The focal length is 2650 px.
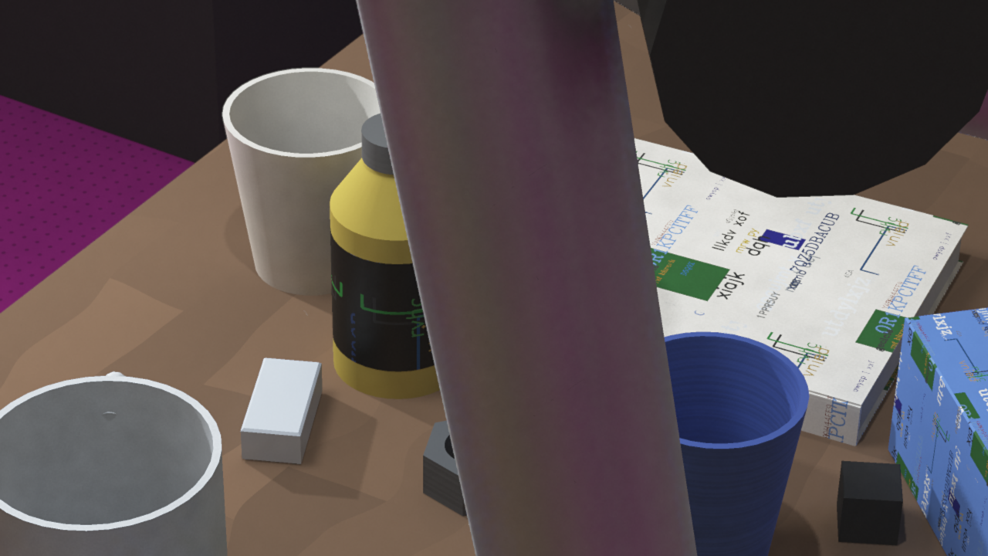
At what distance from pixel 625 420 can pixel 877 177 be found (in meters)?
0.11

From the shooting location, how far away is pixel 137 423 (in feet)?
3.31

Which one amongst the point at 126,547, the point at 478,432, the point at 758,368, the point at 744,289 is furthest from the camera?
the point at 744,289

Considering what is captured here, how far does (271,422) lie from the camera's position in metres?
1.11

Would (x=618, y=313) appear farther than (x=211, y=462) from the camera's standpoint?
No

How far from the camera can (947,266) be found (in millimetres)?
1226

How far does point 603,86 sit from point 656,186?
0.62m

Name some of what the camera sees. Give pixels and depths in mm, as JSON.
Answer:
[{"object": "cube", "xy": [869, 503], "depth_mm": 1067}, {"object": "block", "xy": [282, 411], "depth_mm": 1118}]

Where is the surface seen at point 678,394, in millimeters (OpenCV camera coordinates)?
(73, 46, 1053)

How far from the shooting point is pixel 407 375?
1148 mm

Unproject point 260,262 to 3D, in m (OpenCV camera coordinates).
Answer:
(-0.108, -0.007, 1.219)

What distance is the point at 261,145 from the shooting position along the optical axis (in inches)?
48.29

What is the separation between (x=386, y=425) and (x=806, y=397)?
8.26 inches

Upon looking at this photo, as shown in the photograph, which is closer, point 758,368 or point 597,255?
point 597,255

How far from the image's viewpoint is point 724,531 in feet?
3.33

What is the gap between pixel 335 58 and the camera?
4.581ft

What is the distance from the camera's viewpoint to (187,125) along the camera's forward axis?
9.512 feet

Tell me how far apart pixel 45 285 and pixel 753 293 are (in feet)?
1.07
